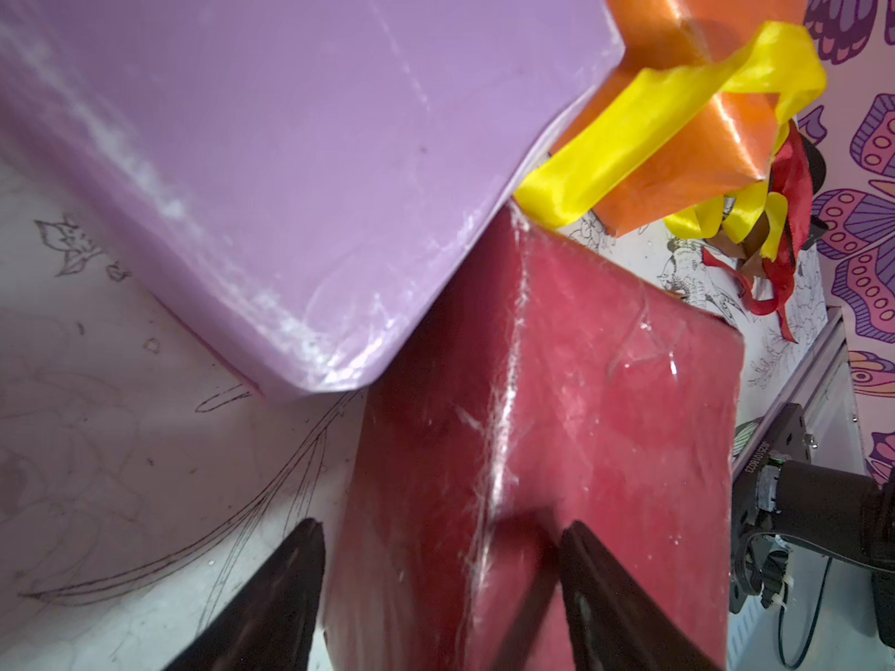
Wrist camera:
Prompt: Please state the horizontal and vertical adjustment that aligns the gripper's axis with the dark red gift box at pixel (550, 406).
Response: right by 2.6 centimetres, up by 3.0 centimetres

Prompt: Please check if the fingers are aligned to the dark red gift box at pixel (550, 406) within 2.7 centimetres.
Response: no

